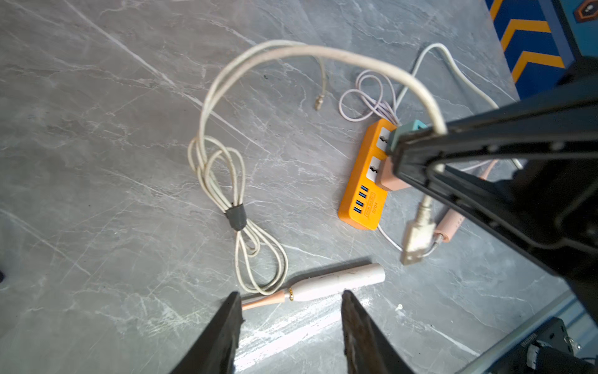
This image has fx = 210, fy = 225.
In pixel coordinates, is x of the small connector at (319,103) minus x of the USB plug at (417,238) negative or positive?
Answer: Negative
If pixel size alone were used to judge real size, would that method overestimate or underestimate the small connector at (319,103) relative to the USB plug at (417,238)?
Answer: Underestimate
If the USB plug at (417,238) is nudged a bit to the right in the camera view, does the horizontal gap between it and the small connector at (319,103) shrink?
Answer: No
